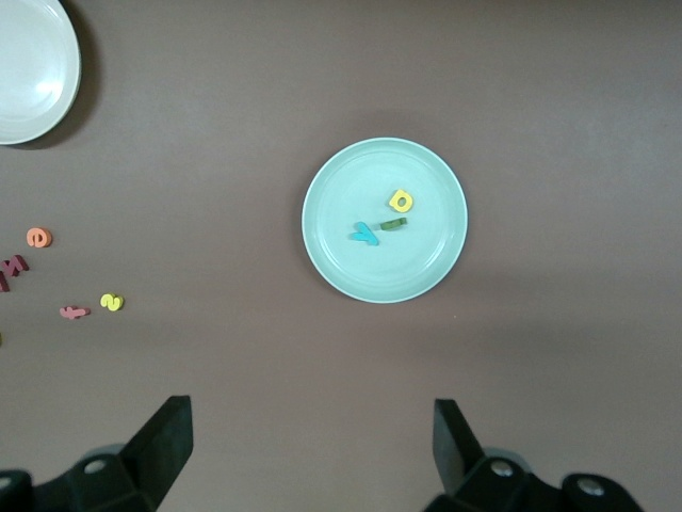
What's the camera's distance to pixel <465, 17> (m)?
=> 0.478
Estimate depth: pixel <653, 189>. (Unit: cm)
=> 51.0
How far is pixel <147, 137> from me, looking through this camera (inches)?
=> 19.8
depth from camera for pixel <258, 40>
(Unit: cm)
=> 48.3
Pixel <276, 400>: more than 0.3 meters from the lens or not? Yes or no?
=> Yes.
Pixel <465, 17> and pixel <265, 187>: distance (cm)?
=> 30.9
